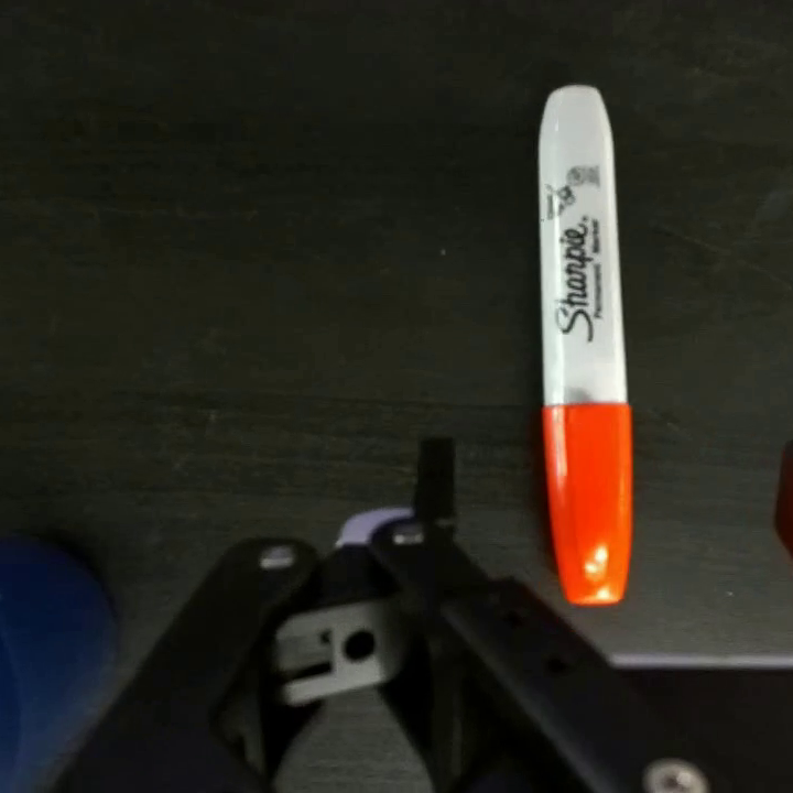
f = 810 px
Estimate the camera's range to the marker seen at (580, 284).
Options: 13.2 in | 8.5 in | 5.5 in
8.5 in
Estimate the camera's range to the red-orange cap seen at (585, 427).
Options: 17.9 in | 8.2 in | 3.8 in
8.2 in
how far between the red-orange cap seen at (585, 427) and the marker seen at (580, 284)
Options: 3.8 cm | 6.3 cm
3.8 cm
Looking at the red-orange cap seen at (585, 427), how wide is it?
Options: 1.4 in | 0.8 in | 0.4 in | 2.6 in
0.8 in
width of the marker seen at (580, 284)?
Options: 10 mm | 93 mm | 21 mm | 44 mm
21 mm
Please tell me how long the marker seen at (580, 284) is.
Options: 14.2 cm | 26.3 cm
14.2 cm
